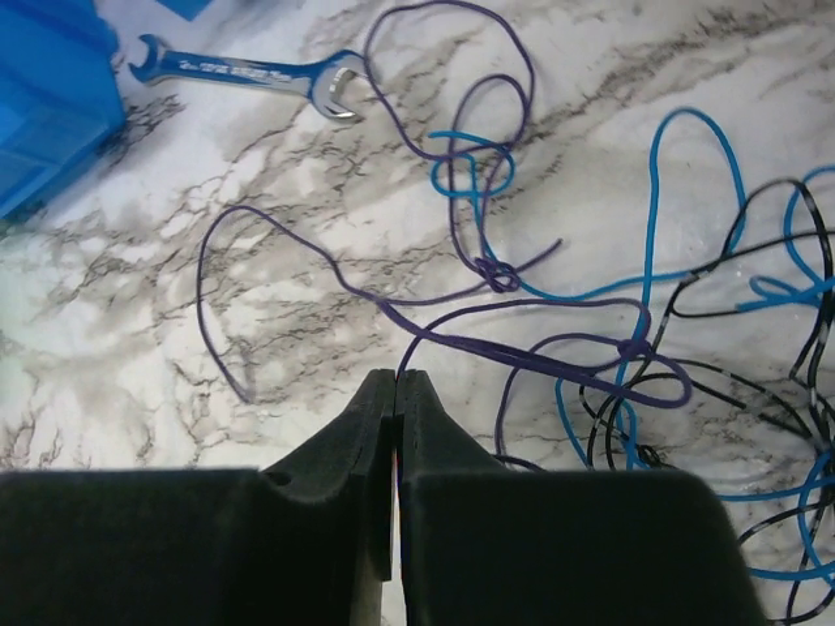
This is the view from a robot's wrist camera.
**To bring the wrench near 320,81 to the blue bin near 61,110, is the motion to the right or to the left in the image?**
left

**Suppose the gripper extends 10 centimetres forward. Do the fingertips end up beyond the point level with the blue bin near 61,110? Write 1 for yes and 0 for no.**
0

